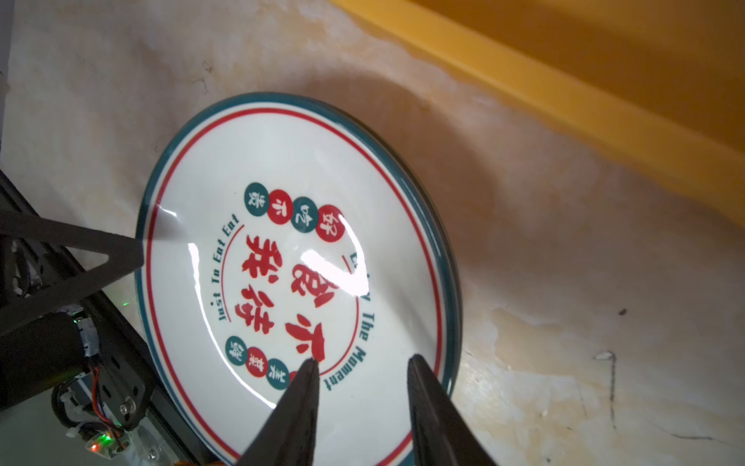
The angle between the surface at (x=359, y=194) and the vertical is 68 degrees.
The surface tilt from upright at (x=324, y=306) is 89 degrees.
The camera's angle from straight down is 21 degrees.
